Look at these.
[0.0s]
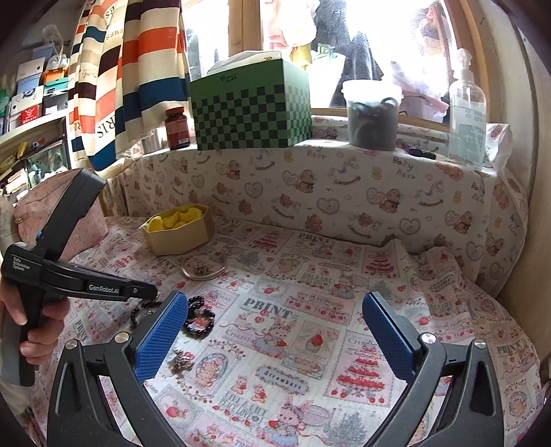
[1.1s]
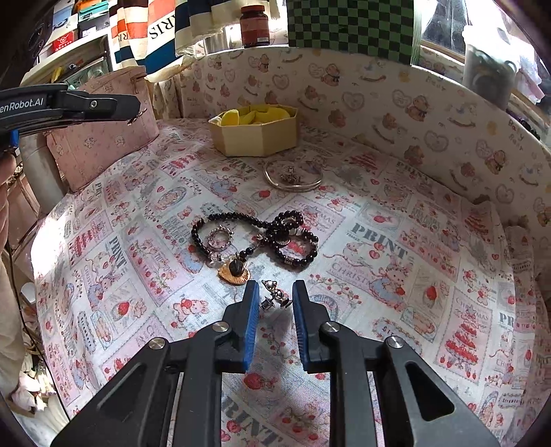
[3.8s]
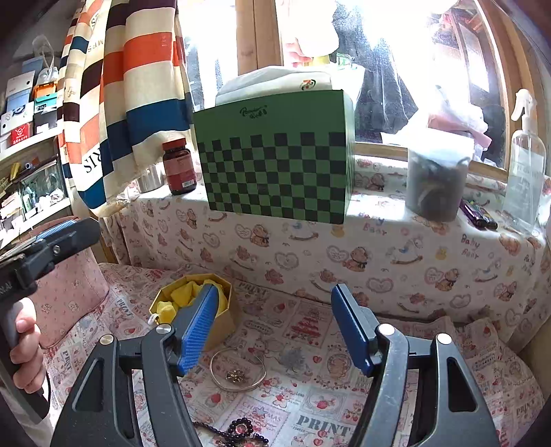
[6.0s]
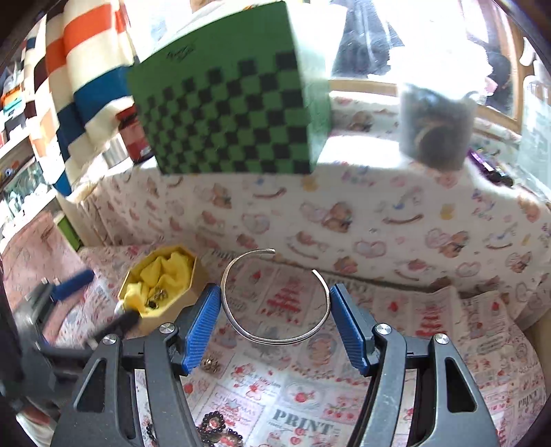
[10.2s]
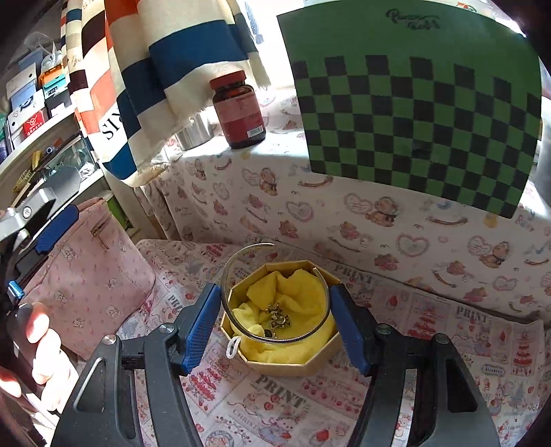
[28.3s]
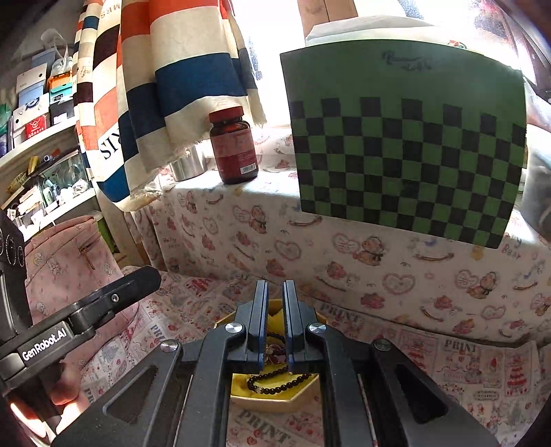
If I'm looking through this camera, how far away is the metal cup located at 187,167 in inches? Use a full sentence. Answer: The z-distance from the camera to the metal cup located at 187,167 is 14.0in.
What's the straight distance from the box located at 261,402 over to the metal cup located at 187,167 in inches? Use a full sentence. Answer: The 3D distance between the box located at 261,402 and the metal cup located at 187,167 comes to 14.8in.
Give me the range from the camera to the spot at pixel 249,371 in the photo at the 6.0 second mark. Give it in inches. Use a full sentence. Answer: The spot at pixel 249,371 in the photo at the 6.0 second mark lies at roughly 6.9in from the camera.
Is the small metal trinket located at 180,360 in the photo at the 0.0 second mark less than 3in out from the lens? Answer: No.
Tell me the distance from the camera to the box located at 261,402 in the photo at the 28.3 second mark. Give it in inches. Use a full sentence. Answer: Along the camera's viewing axis, the box located at 261,402 in the photo at the 28.3 second mark is 5.1in out.
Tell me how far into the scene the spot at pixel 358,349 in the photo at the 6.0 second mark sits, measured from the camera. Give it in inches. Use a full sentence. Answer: Seen from the camera, the spot at pixel 358,349 in the photo at the 6.0 second mark lies at a depth of 2.6in.
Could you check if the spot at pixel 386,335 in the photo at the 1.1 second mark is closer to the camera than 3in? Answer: No.
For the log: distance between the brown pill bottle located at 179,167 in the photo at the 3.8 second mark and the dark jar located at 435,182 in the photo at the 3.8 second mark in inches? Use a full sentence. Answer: From the brown pill bottle located at 179,167 in the photo at the 3.8 second mark to the dark jar located at 435,182 in the photo at the 3.8 second mark it is 15.4in.
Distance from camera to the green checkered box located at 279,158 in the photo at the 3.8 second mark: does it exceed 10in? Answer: No.
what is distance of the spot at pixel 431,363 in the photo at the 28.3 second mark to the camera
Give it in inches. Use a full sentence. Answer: Relative to the camera, the spot at pixel 431,363 in the photo at the 28.3 second mark sits at a depth of 6.0in.
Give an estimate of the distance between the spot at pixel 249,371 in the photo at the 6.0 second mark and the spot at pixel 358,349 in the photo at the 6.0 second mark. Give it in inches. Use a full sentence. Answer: The spot at pixel 249,371 in the photo at the 6.0 second mark and the spot at pixel 358,349 in the photo at the 6.0 second mark sit about 6.0in from each other.
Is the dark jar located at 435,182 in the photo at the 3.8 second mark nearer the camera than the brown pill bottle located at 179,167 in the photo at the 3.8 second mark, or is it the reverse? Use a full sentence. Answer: Of the dark jar located at 435,182 in the photo at the 3.8 second mark and the brown pill bottle located at 179,167 in the photo at the 3.8 second mark, the one in front from the camera's view is the dark jar.
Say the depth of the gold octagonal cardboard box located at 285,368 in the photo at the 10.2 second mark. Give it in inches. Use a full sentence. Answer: As far as I can tell, the gold octagonal cardboard box located at 285,368 in the photo at the 10.2 second mark is 5.9in from the camera.
